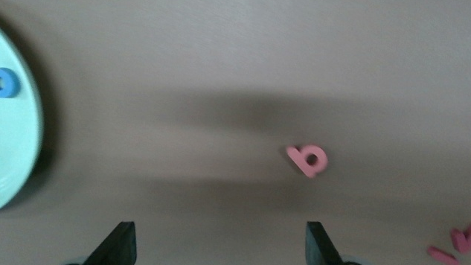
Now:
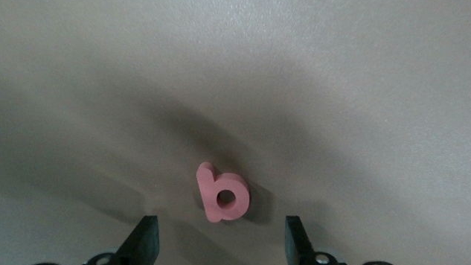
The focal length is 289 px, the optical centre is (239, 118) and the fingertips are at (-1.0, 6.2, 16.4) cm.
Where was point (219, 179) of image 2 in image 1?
[303, 149]
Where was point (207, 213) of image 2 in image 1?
[303, 171]
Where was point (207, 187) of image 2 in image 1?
[297, 157]
